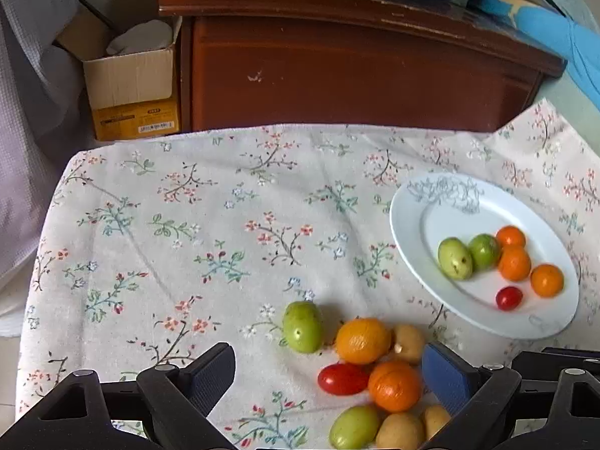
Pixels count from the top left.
[INFO] the green fruit at <455, 261> range from camera: 11 in.
[INFO] closer to camera (the white plate vs the red cherry tomato at <341, 379>): The red cherry tomato.
